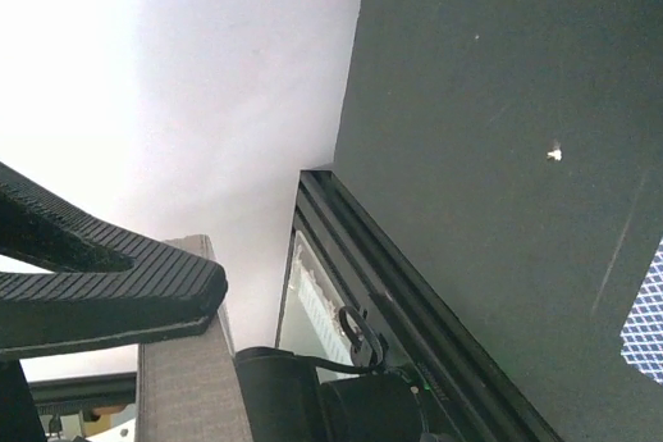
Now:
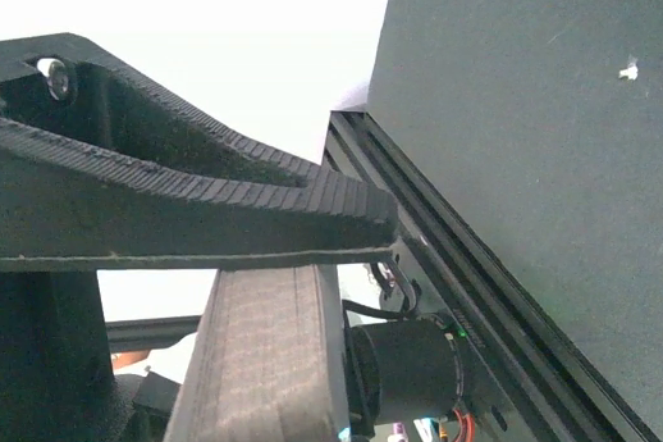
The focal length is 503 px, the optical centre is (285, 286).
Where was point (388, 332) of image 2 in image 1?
[356, 387]
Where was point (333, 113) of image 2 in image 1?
[302, 172]
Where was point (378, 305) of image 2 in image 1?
[349, 359]
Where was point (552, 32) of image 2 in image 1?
[489, 114]
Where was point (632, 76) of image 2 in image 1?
[558, 157]
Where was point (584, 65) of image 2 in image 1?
[517, 145]
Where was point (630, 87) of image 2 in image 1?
[556, 167]
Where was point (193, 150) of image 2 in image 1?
moved
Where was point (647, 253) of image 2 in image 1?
[581, 314]
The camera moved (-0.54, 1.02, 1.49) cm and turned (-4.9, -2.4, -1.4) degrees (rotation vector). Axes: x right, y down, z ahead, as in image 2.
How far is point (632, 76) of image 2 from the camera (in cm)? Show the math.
Match in image 1: (558, 157)
Lens distortion: small
Without the rotation = (558, 157) rotated by (4.9, 2.4, 1.4) degrees = (597, 114)
Disparity in y = 114 − 76 = 38 px
Pixels from centre = 114 − 286 = -172 px
Depth = (focal length × move down − pixels from centre × move ahead) ÷ disparity = (503 × 1.02 − (-172) × 1.49) ÷ 38 = (513.06 − (-256.28)) ÷ 38 = 769.34 ÷ 38 = 20.2 cm
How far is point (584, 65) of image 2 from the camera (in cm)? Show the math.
Match in image 1: (517, 145)
Lens distortion: small
Without the rotation = (517, 145) rotated by (4.9, 2.4, 1.4) degrees = (554, 100)
Disparity in y = 100 − 65 = 35 px
Pixels from centre = 100 − 286 = -186 px
Depth = (focal length × move down − pixels from centre × move ahead) ÷ disparity = (503 × 1.02 − (-186) × 1.49) ÷ 35 = (513.06 − (-277.14)) ÷ 35 = 790.2 ÷ 35 = 22.6 cm
